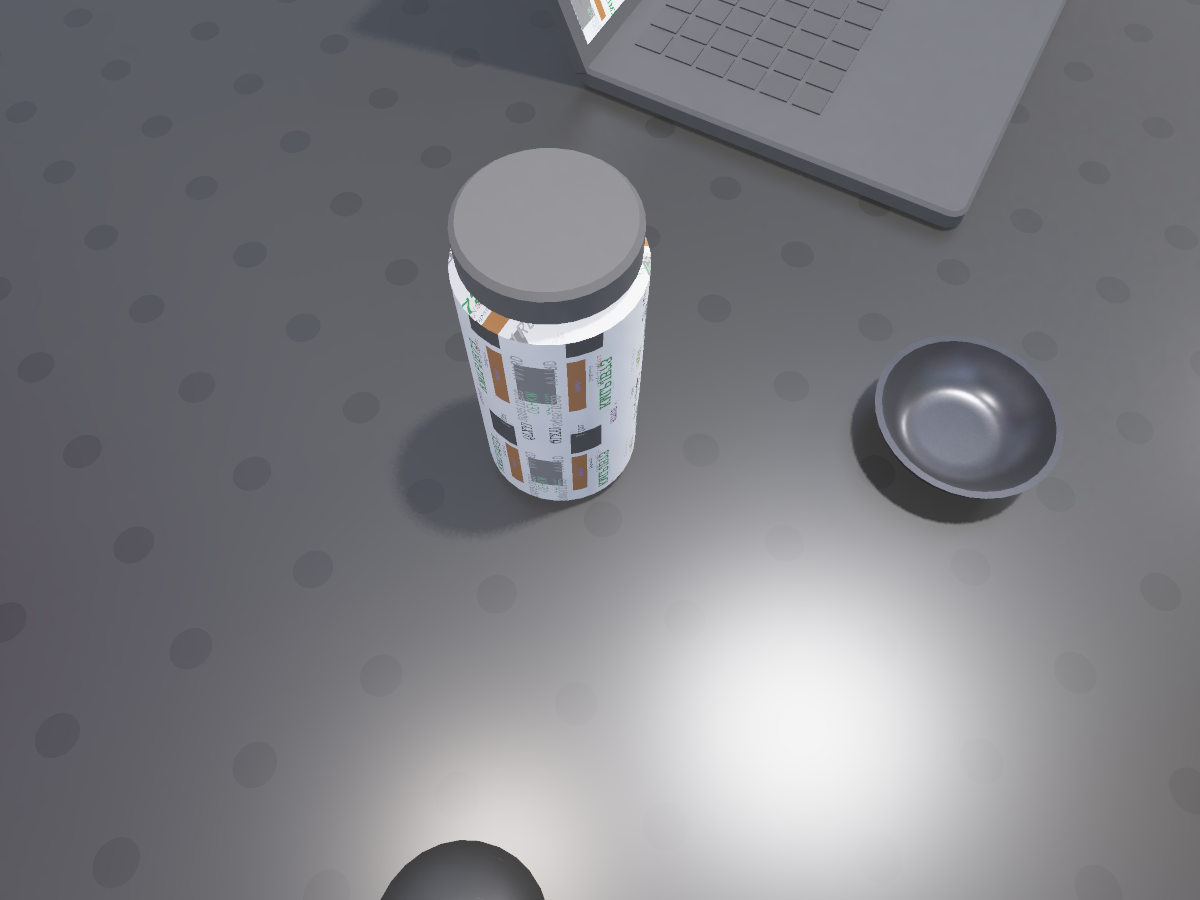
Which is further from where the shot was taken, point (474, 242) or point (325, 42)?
point (325, 42)

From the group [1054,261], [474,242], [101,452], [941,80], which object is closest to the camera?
[474,242]

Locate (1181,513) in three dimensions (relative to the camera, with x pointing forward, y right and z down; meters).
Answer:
(0.371, 0.250, 0.027)

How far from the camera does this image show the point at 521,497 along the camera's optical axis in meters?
0.37

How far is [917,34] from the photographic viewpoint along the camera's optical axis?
0.49 metres

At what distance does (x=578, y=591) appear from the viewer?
35.3cm

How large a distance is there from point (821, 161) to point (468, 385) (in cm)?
21.7

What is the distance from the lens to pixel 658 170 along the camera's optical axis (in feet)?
1.50

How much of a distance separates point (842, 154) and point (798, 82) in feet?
0.18

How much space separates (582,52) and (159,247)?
242mm

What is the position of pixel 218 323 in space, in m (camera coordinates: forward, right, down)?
(0.411, -0.182, -0.060)

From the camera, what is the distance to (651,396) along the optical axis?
39.5 centimetres

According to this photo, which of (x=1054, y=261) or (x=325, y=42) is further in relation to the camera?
(x=325, y=42)

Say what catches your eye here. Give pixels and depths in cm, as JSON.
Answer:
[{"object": "jar", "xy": [553, 315], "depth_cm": 24.9}]

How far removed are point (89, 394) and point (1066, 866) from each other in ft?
1.46

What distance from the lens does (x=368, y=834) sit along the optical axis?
312 mm

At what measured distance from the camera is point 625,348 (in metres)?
0.28

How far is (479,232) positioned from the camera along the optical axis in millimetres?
252
